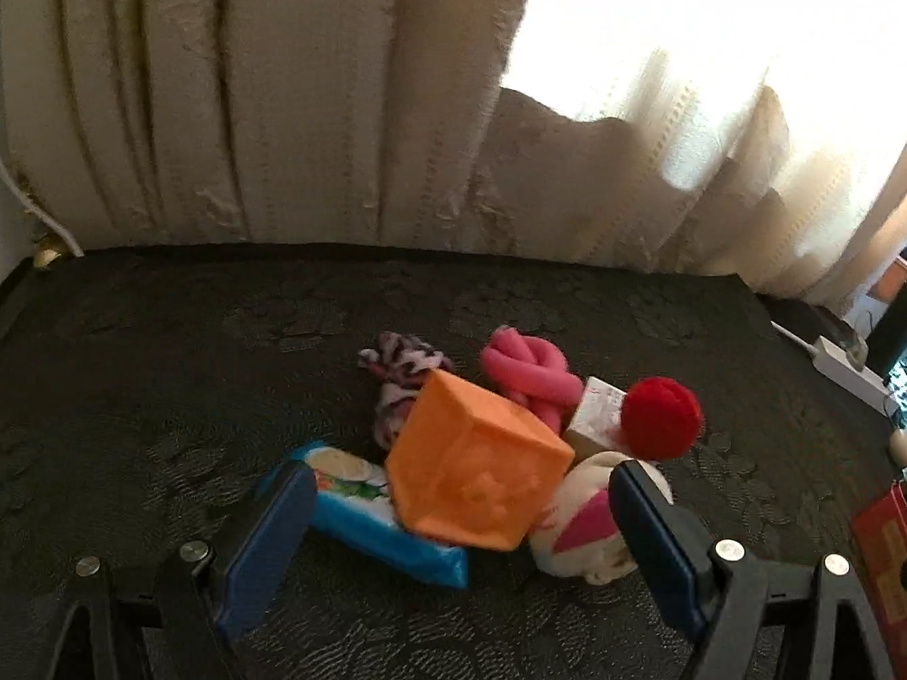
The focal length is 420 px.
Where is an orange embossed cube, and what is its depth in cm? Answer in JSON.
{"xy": [475, 466], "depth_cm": 14.9}
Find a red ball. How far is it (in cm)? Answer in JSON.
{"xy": [660, 412], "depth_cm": 17.1}
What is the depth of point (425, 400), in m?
0.171
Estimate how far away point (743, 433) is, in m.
0.273
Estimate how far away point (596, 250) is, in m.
0.401
